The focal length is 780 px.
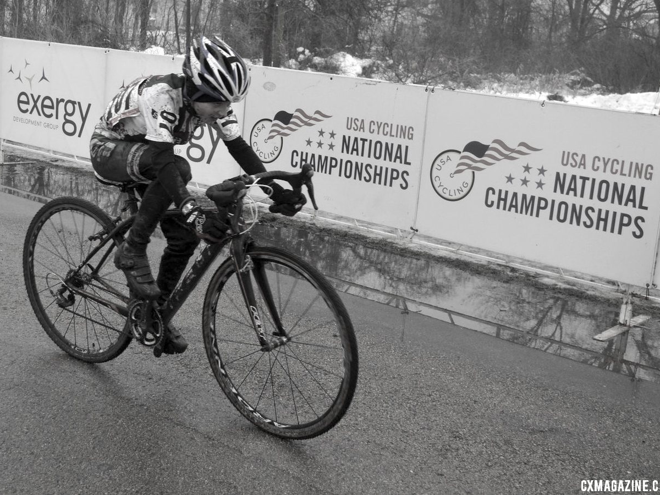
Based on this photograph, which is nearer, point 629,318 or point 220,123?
point 220,123

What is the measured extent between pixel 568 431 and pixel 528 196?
3584 mm

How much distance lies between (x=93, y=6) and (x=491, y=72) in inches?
609

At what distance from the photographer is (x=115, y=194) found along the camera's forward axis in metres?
9.96

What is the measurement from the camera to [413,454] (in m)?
3.84

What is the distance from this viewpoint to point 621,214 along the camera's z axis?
22.6 ft

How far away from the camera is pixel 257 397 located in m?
4.09

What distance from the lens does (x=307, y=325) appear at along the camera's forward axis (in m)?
3.83

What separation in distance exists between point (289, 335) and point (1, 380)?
178cm

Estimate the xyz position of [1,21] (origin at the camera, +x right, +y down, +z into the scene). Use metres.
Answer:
(-12.01, -8.28, 28.51)

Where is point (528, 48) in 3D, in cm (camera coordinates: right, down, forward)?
(848, -850, 3316)

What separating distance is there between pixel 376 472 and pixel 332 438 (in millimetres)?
380

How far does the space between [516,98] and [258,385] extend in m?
4.66

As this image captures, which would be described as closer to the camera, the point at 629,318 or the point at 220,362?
the point at 220,362

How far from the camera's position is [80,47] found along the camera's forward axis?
37.1 feet

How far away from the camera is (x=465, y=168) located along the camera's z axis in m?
7.86

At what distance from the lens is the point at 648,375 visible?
5.26 m

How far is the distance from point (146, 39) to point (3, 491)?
28229 mm

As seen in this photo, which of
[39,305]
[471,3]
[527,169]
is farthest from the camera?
[471,3]

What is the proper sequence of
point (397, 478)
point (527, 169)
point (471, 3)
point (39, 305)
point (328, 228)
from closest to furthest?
1. point (397, 478)
2. point (39, 305)
3. point (527, 169)
4. point (328, 228)
5. point (471, 3)

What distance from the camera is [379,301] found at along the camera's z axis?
656 centimetres

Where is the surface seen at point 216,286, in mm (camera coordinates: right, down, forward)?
(-565, 194, 3887)

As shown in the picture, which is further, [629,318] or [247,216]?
[247,216]
